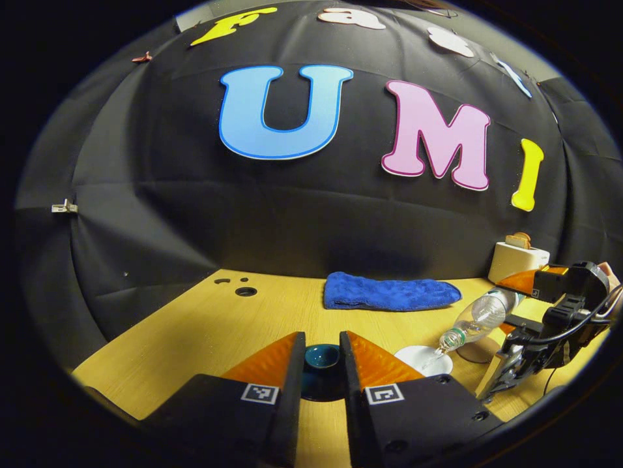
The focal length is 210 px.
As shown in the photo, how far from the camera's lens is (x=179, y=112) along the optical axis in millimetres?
383

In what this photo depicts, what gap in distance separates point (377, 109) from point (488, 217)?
0.49 meters

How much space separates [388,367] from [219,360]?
265 millimetres

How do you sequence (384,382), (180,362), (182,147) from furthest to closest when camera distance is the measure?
(182,147) > (180,362) > (384,382)

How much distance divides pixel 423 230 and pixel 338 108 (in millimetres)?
419

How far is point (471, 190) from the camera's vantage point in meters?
0.46

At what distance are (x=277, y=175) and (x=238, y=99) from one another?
245 mm

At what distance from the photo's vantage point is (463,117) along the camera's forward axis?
385mm

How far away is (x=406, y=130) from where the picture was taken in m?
0.42

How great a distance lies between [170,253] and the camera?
20.94 inches

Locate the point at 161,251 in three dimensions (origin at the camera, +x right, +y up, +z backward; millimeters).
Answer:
(-453, -56, -518)

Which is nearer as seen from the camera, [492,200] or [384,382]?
[384,382]

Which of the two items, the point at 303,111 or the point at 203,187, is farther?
the point at 203,187

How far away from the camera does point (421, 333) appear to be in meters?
0.32

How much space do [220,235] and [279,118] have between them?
14.85 inches

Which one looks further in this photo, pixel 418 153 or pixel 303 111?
pixel 418 153

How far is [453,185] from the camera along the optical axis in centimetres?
46.4

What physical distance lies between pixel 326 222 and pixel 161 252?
0.50 metres

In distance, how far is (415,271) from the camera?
575mm

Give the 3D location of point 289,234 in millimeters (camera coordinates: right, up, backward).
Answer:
(-58, 0, -543)

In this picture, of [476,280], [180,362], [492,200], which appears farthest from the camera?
[476,280]

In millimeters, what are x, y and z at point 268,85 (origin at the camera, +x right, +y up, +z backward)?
(-108, 393, -368)

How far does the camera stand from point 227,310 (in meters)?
0.39
